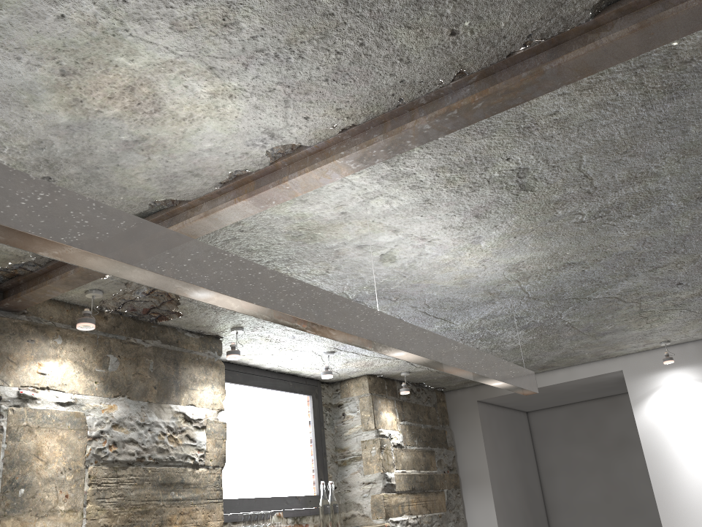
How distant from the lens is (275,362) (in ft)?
14.3

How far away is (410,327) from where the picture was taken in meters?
2.28

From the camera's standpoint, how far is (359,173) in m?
2.10

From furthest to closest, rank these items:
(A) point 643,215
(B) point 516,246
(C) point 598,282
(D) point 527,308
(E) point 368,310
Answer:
(D) point 527,308
(C) point 598,282
(B) point 516,246
(A) point 643,215
(E) point 368,310

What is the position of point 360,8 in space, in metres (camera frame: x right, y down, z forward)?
(0.02, -0.56, 1.42)

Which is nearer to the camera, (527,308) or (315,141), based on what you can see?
(315,141)

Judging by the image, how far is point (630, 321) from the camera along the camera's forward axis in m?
4.28

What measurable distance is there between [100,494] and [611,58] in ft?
8.46

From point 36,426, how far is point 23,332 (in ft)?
1.28

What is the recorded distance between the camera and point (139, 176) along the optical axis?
6.51ft

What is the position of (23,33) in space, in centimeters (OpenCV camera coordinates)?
(-70, -49, 140)

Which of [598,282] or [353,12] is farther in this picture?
[598,282]

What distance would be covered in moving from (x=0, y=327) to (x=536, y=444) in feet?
18.5

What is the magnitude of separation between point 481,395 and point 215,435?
3.11 meters

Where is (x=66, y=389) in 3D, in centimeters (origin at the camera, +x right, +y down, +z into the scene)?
(-122, 54, 280)

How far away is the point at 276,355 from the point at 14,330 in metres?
1.79

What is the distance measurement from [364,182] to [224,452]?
196cm

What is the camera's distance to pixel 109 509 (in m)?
2.81

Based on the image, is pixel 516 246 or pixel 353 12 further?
pixel 516 246

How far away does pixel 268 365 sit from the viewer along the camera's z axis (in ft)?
14.5

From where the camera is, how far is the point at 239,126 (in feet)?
5.87

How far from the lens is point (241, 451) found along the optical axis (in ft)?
13.6

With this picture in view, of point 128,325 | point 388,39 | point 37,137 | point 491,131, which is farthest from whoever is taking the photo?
point 128,325
